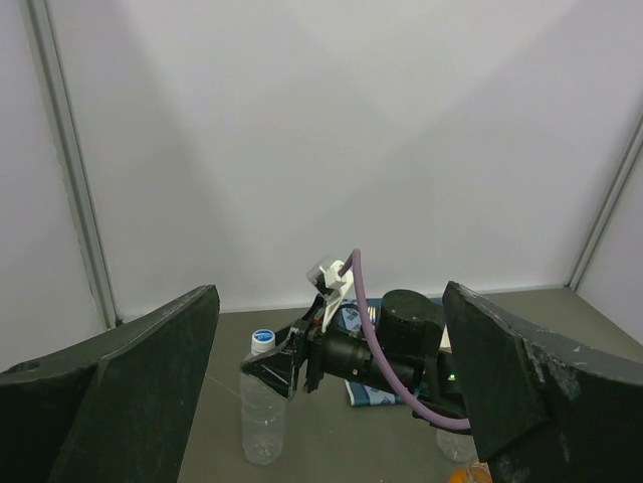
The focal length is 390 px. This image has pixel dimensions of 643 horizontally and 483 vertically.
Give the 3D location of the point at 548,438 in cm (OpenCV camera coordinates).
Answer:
(4.6, 4.1, 8.1)

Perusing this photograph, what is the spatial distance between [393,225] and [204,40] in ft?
1.754

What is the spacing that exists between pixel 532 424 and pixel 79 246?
0.822 m

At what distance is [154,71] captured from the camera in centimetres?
66.6

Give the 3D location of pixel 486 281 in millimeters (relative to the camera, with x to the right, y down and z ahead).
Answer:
(431, 105, 1053)

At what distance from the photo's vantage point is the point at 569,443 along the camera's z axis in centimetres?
7.4

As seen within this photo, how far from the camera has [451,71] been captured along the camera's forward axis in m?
0.772

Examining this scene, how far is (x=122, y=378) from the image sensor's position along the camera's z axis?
84 millimetres

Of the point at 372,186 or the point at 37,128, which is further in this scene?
the point at 372,186

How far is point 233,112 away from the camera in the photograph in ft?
2.373

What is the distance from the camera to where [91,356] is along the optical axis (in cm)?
8.0

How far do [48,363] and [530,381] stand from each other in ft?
0.328

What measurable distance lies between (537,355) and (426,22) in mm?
780

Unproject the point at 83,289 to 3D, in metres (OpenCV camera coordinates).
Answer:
(-0.465, 0.090, 0.745)

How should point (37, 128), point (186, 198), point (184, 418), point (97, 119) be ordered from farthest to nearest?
point (186, 198) → point (97, 119) → point (37, 128) → point (184, 418)

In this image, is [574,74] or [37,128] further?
[574,74]

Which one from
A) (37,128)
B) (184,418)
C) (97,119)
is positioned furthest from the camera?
(97,119)

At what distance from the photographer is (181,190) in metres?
0.770

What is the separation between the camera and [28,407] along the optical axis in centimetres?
6.1

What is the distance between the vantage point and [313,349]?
0.442 meters

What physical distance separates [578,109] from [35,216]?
1.071 metres

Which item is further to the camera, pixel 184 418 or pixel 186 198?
pixel 186 198

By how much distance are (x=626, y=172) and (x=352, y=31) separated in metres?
0.753
